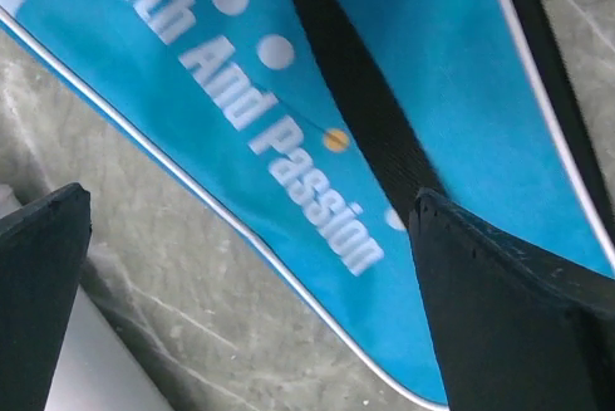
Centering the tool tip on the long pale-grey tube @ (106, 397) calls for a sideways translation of 2.6 inches to the left.
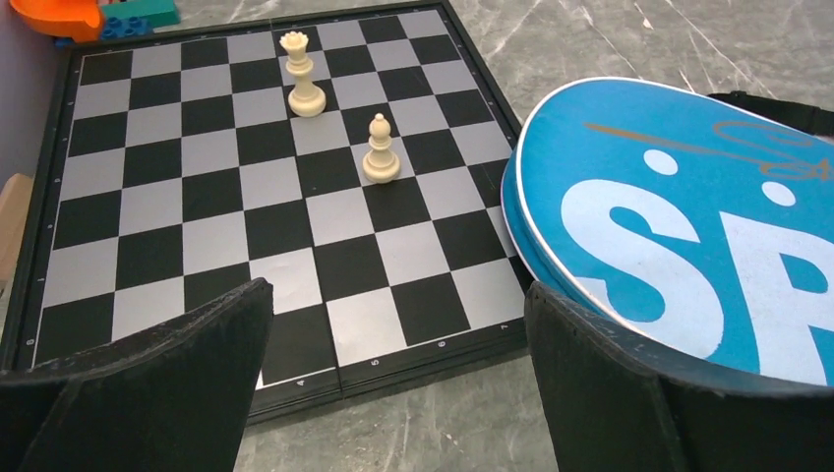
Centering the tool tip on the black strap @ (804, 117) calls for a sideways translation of 12.3 inches to the right.
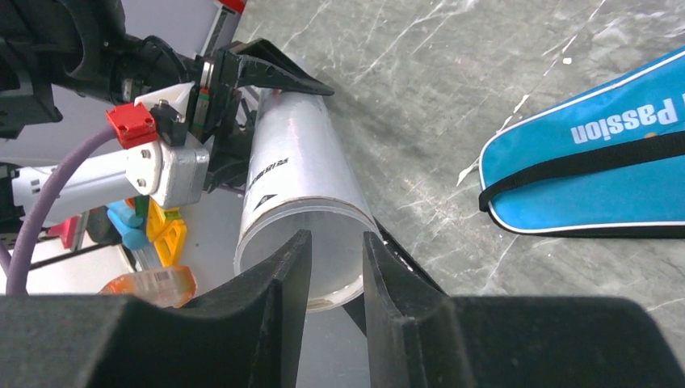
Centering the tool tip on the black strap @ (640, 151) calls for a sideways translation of 9.4 inches to the right.
